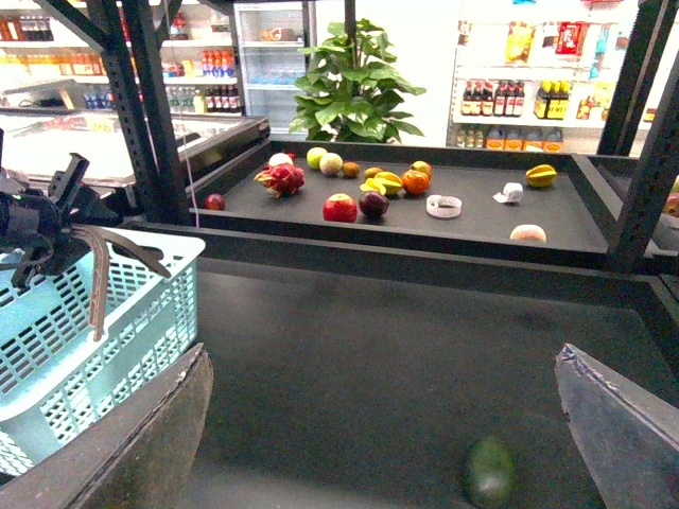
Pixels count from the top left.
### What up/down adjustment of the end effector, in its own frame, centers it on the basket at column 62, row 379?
down by 244 millimetres

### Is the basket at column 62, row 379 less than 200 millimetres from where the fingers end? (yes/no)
no

